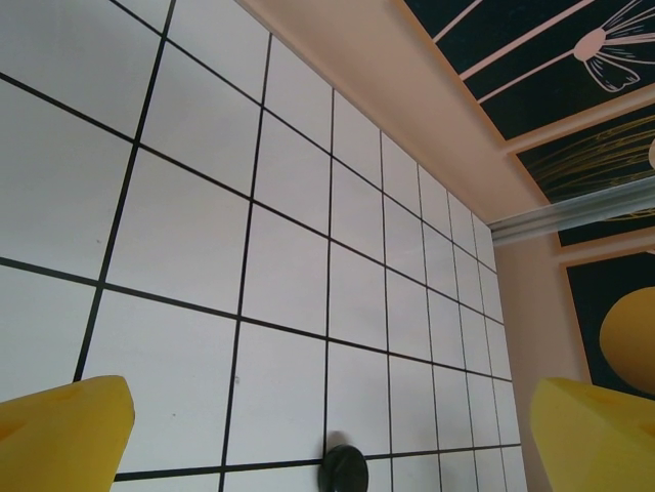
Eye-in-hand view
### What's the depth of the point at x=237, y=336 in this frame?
11.7 in

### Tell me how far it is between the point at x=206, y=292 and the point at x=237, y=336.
1.6 in

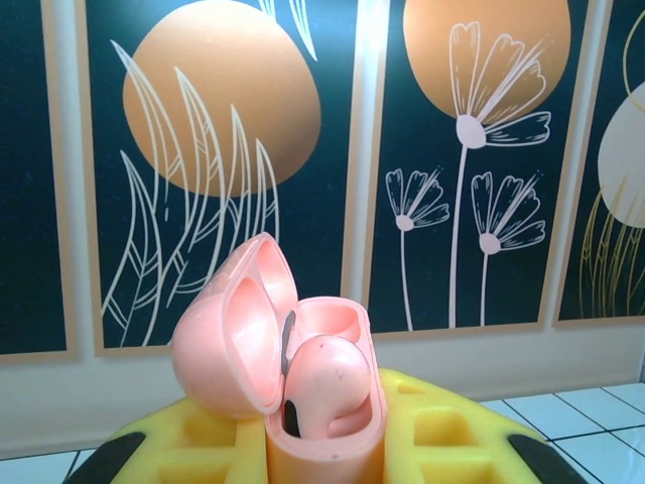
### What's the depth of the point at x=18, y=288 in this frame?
18.2 in

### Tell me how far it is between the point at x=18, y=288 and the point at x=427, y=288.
21.0 in

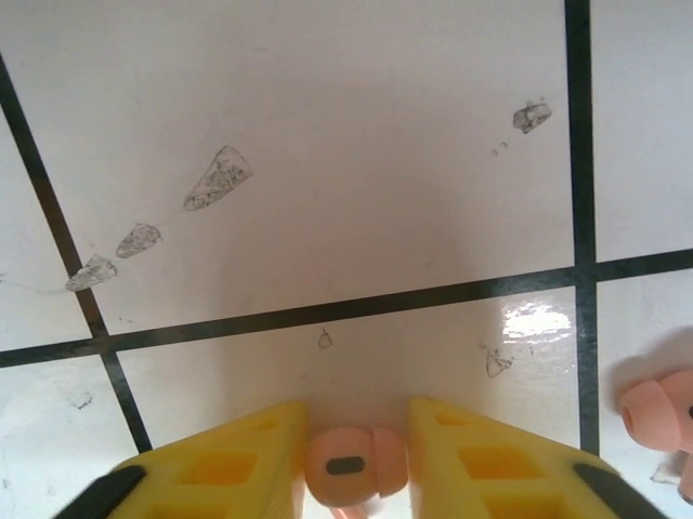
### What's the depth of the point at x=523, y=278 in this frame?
3.2 in

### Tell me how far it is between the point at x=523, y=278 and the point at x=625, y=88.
1.4 in

